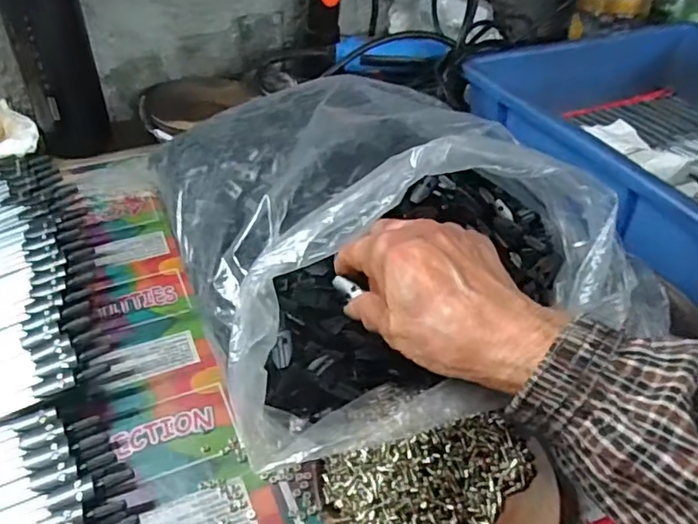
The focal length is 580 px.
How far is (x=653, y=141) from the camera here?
596 mm

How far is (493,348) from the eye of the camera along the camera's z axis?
0.266 m

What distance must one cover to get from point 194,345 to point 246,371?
0.315 ft

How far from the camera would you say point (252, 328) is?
292 millimetres

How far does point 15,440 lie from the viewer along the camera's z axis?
0.963ft

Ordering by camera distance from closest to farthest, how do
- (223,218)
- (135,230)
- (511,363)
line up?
(511,363) < (223,218) < (135,230)

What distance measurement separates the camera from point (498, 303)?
0.896 ft

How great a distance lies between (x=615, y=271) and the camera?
342 millimetres

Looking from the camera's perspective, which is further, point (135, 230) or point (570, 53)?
point (570, 53)

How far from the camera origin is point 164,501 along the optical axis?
292 mm

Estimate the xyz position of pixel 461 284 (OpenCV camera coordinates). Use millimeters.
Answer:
(53, 11, 281)

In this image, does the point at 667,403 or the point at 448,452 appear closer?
the point at 667,403

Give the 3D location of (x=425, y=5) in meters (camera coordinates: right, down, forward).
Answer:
(0.081, -0.272, 0.629)

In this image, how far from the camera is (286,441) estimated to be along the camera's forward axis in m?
0.298

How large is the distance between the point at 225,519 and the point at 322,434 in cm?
6.3

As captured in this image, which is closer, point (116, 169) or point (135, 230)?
point (135, 230)

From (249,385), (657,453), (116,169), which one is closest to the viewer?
(657,453)

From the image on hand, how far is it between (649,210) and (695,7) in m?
0.386

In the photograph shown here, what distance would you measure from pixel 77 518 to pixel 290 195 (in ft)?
0.615

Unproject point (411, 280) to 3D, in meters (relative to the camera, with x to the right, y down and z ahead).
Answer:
(0.030, 0.009, 0.286)

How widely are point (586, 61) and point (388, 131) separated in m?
0.368

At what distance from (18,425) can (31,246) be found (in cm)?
14.2

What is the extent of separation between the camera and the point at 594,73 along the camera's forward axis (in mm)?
607
